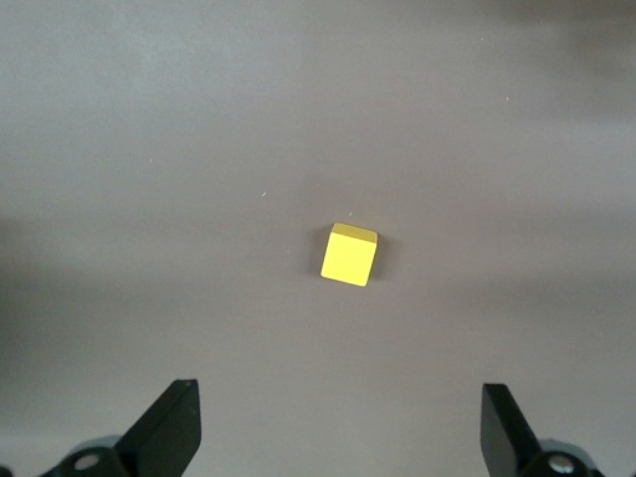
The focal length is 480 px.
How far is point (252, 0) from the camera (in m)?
0.496
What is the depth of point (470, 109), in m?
0.515
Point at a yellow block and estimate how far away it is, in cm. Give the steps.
Position in the image: (353, 244)
Edges: (343, 281), (356, 227)
Span in pixels = sqrt((356 - 343)^2 + (281 - 227)^2) = 56 px
Real span: about 6.0 cm
Distance from the camera = focal length * real span / span in pixels = 480 * 6.0 / 56 = 51.4 cm
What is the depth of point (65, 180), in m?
0.540
